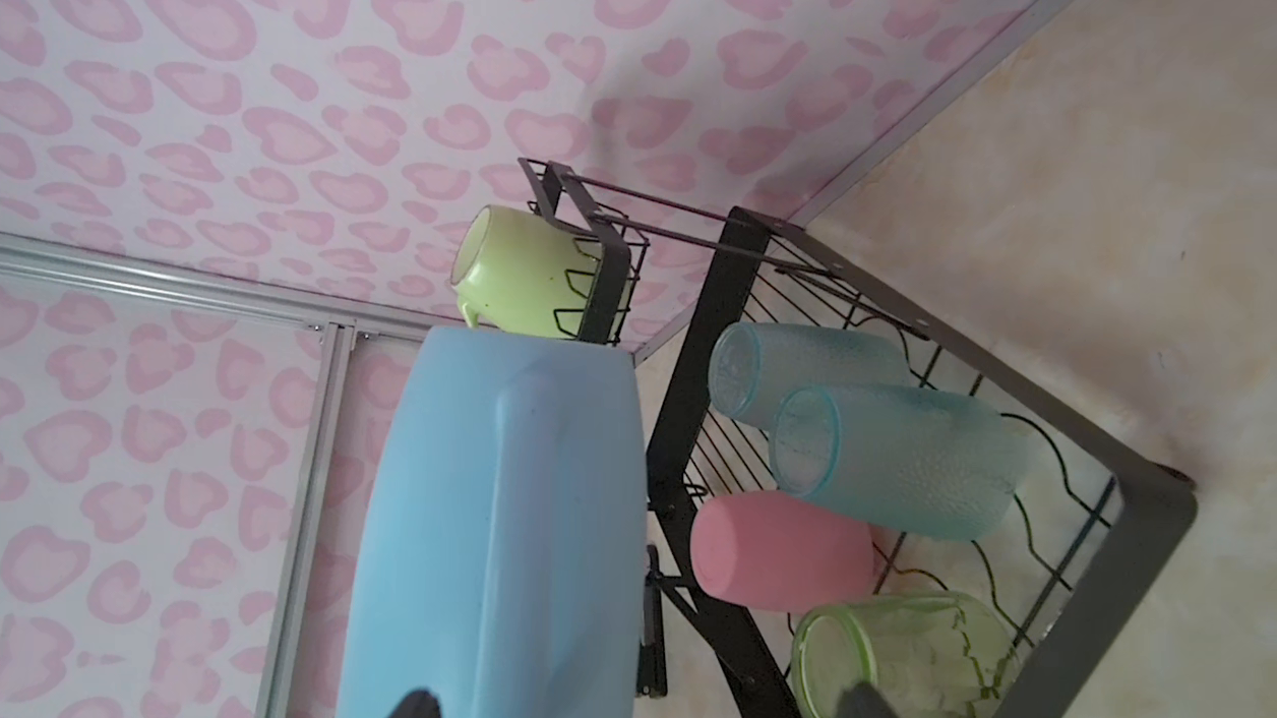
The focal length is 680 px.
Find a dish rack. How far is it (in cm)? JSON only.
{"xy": [1140, 528], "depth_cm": 28.2}
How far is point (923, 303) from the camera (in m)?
0.483
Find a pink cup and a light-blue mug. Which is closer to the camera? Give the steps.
Pink cup: pixel (779, 548), depth: about 43.1 cm
Light-blue mug: pixel (494, 548), depth: about 13.7 cm
Compare the depths: 13.7 < 43.1
Closer: light-blue mug
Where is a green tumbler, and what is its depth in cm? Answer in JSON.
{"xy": [906, 652], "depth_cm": 33.2}
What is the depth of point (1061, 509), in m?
0.351
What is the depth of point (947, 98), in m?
0.508
